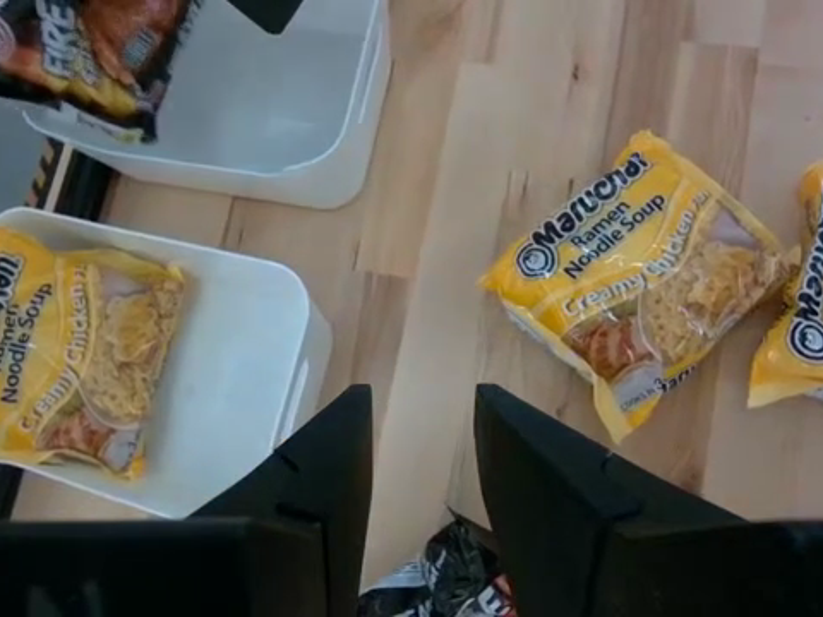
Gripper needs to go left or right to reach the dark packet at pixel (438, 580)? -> right
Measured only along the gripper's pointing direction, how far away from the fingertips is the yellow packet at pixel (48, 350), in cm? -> 17.5cm
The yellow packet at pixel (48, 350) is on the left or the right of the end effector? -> left
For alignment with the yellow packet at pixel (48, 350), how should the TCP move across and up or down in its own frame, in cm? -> 18.3cm left, 6.4cm down
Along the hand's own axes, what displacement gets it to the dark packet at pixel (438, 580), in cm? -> 2.0cm right, 14.0cm down, 9.5cm forward
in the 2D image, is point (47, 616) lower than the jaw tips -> yes
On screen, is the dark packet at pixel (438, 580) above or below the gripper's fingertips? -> below
